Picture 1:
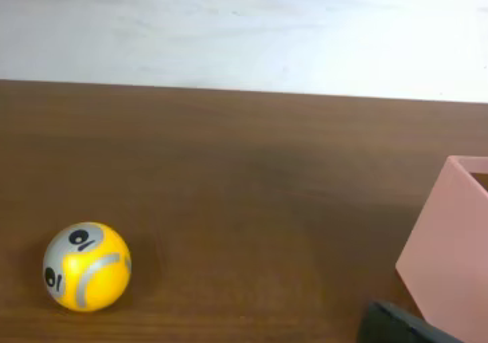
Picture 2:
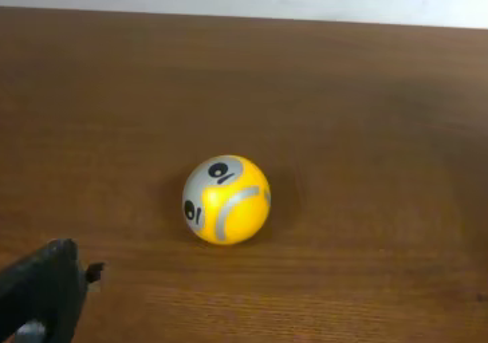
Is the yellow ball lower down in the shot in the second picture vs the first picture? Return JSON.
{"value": "no"}

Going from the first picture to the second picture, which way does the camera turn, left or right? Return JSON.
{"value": "left"}

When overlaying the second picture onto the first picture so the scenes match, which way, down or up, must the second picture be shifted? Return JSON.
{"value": "down"}

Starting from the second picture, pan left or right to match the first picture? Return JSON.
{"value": "right"}

